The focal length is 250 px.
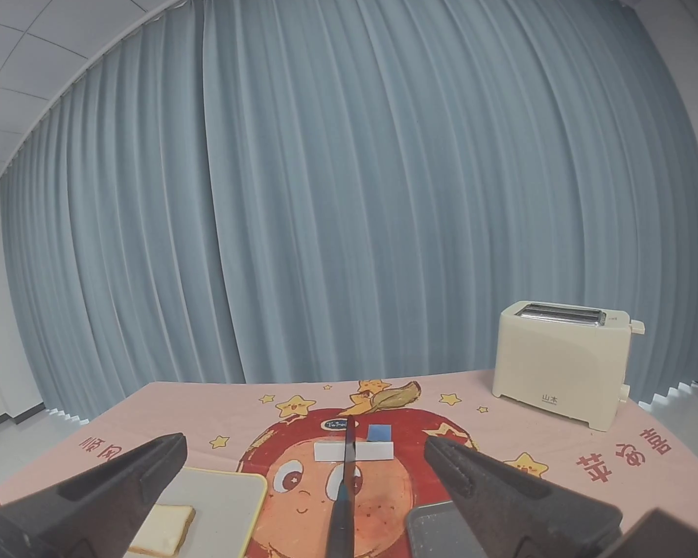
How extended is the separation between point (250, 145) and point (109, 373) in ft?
5.716

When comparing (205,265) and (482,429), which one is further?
(205,265)

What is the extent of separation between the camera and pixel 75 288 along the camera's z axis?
3.756 feet

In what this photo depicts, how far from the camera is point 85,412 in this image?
1270mm

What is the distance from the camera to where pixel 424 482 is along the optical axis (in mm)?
259

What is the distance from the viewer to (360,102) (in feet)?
3.153

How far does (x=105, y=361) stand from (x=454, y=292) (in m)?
2.145

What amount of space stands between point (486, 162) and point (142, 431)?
1413 mm

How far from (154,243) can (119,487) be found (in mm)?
1409

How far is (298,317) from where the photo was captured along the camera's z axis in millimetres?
1086

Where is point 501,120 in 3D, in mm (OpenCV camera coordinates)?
(647, -669, 921)

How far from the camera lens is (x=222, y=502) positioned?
0.223 metres

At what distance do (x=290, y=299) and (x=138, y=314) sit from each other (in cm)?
93.4

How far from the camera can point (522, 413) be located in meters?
0.358

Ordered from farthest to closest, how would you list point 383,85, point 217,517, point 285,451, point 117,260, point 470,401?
1. point 117,260
2. point 383,85
3. point 470,401
4. point 285,451
5. point 217,517

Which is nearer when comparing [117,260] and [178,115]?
[178,115]

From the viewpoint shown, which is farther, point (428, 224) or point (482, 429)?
point (428, 224)

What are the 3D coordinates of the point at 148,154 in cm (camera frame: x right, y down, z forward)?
(-101.0, -70.1, 102.8)

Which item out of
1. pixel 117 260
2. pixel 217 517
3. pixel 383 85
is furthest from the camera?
pixel 117 260

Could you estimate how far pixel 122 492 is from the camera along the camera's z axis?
3.7 centimetres

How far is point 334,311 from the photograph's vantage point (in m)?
1.045

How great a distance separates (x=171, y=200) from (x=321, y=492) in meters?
1.316

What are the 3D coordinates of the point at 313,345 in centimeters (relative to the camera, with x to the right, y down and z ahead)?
(-15.7, 29.5, 109.5)
